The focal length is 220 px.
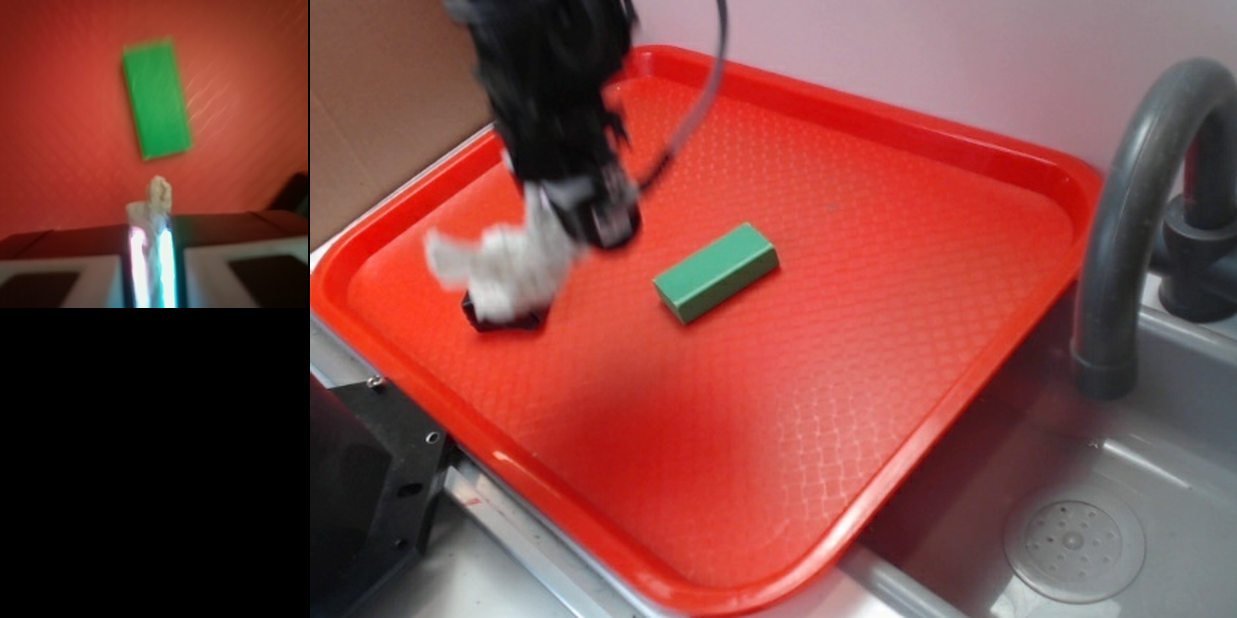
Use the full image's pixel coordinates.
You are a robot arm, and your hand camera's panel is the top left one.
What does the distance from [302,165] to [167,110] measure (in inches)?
4.06

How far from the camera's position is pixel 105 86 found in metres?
0.14

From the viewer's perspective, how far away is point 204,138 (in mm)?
143

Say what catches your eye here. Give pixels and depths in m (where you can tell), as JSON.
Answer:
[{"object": "green block", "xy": [155, 99], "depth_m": 0.127}, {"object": "white paper", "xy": [157, 194]}]

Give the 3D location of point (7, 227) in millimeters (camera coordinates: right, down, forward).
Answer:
(-103, 51, 144)

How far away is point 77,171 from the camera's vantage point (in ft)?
0.47

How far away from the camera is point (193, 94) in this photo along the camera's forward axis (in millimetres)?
141

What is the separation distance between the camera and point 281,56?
141 mm

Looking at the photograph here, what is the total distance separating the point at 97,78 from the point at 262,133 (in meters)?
0.12

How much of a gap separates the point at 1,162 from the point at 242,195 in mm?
166

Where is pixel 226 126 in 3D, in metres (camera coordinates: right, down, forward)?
(0.048, -0.018, 0.143)

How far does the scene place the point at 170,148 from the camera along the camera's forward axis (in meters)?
0.13

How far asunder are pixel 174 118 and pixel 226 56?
0.06 m

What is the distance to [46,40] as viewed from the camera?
0.445 feet

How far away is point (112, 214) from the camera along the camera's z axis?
145mm
